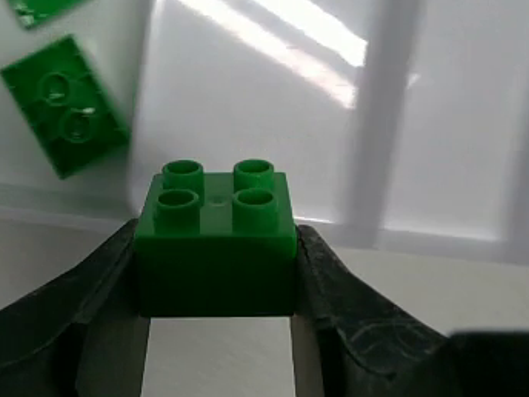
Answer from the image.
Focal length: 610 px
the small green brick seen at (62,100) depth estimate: 243 millimetres
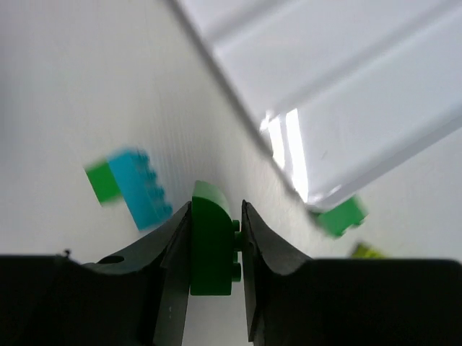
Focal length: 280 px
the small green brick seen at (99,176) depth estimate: 225 millimetres
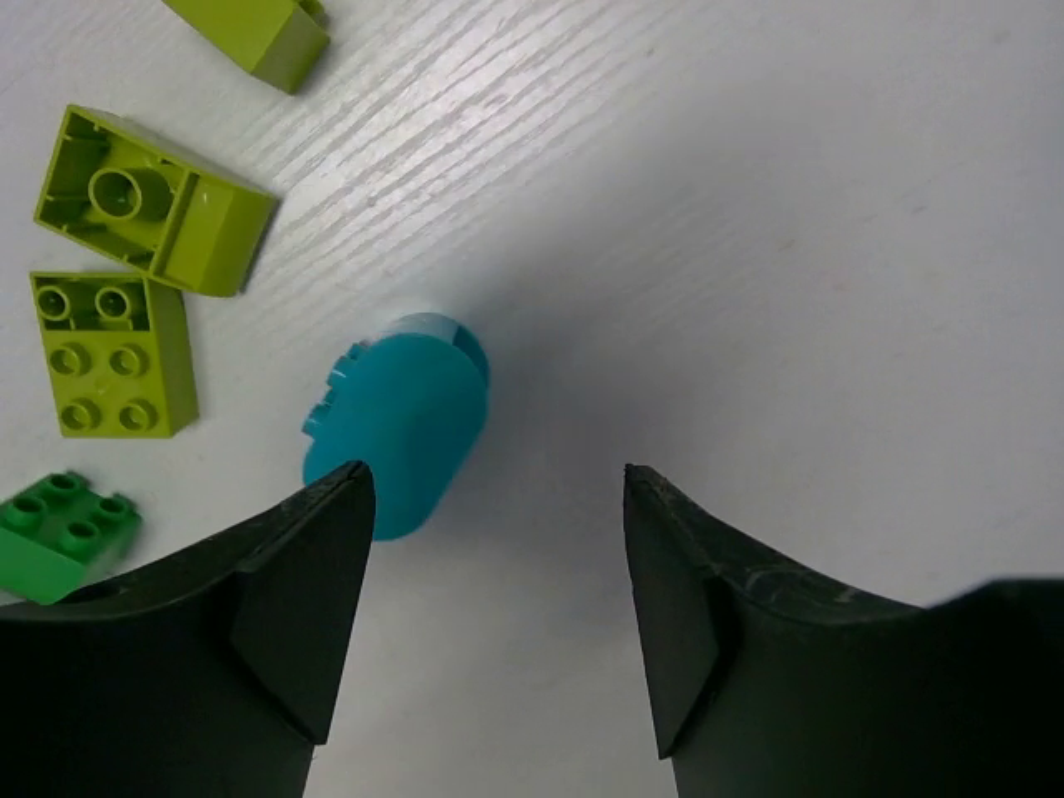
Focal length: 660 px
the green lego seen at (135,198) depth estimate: 173 millimetres
